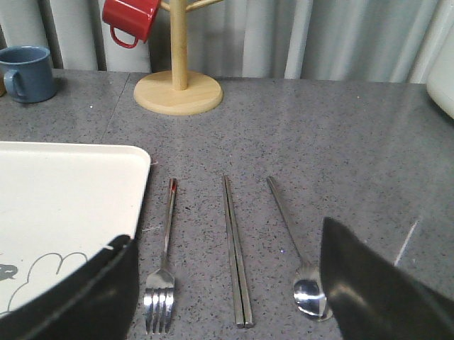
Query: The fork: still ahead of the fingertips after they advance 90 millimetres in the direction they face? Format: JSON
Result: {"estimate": true}
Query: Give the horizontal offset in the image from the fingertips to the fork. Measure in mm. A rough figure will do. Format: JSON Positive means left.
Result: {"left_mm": 60}
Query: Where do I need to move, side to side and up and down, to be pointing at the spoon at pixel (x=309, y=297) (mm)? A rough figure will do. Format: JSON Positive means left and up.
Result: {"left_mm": -69, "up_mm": -145}
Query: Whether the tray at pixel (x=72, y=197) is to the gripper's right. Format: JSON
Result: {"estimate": false}
